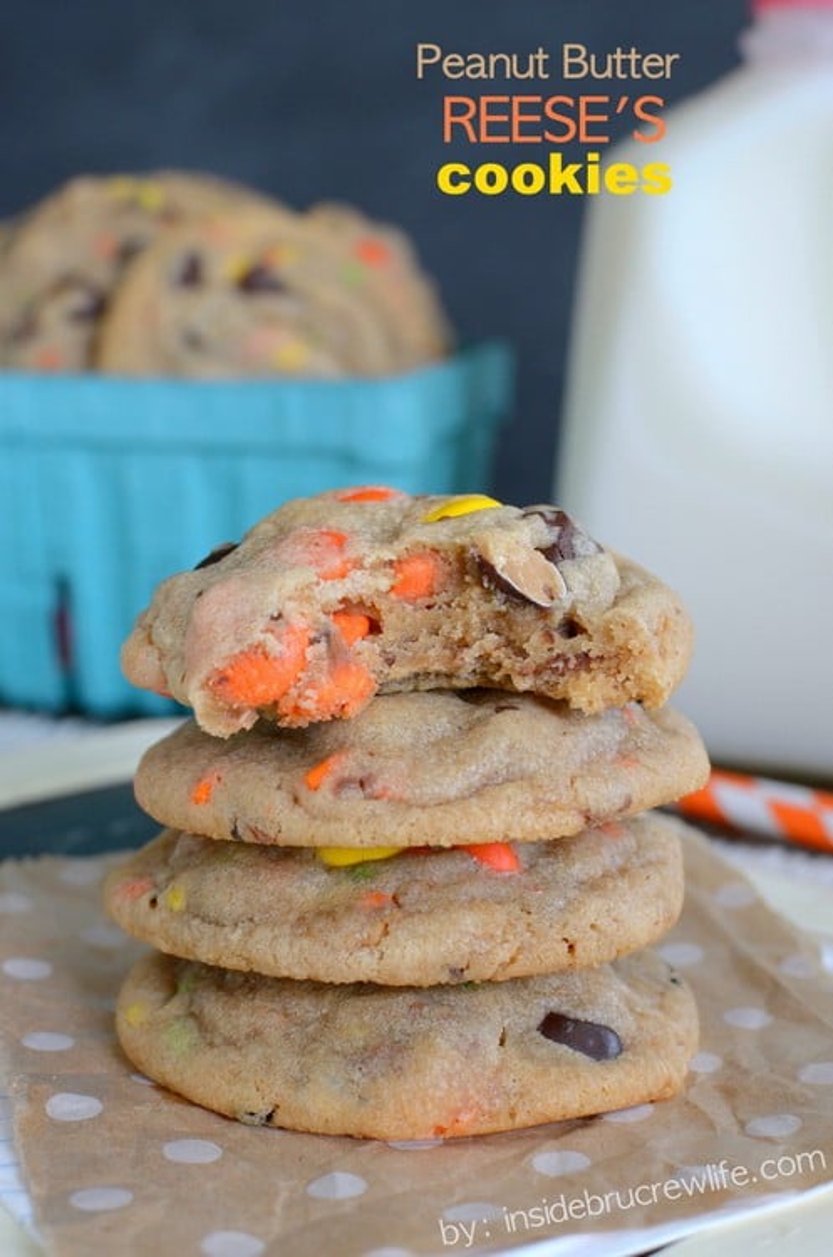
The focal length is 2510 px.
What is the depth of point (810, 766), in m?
0.483
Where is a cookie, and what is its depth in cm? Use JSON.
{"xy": [406, 907], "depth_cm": 32.3}
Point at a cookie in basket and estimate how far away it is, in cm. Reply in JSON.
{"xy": [252, 305], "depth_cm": 52.8}
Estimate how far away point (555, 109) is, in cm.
49.6
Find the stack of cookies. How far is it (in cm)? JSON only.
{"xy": [413, 823], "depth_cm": 31.3}
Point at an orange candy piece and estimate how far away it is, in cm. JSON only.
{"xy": [262, 671], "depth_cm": 31.3}
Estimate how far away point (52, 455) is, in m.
0.544
